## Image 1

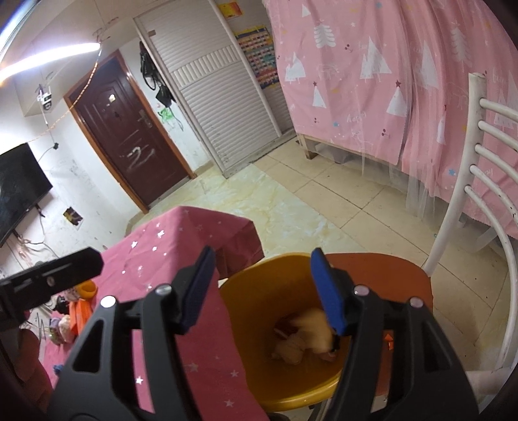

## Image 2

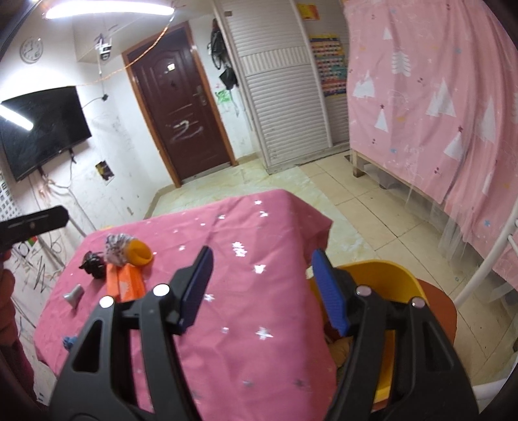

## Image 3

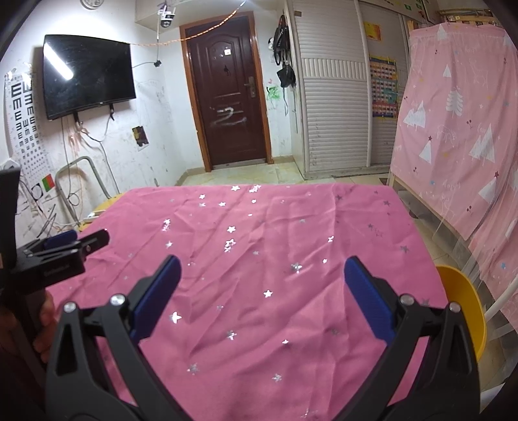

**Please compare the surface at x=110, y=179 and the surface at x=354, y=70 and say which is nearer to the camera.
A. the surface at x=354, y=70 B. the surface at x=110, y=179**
B.

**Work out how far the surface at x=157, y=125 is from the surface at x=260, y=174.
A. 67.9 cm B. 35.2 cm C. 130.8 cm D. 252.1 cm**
C.

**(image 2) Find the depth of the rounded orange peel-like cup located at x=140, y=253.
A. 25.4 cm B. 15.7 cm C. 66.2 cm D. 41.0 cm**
A.

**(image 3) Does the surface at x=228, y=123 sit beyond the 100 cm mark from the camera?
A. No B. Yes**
B.

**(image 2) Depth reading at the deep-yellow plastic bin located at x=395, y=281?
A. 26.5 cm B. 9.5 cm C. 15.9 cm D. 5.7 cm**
A.

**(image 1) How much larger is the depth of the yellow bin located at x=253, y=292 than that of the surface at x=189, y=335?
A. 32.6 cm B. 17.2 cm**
B.

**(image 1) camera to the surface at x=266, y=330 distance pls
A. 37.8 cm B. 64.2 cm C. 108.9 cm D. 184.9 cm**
A.

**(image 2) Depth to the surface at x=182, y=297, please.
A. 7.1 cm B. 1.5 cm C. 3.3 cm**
A.

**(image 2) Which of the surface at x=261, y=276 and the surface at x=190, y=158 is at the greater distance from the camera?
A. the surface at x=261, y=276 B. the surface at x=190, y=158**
B.

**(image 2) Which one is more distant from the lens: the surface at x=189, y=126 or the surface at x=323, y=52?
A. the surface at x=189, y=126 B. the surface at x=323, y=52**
A.

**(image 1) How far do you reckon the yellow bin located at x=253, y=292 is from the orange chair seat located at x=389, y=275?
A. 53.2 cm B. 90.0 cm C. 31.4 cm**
C.

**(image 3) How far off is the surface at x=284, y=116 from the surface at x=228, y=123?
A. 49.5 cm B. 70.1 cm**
B.

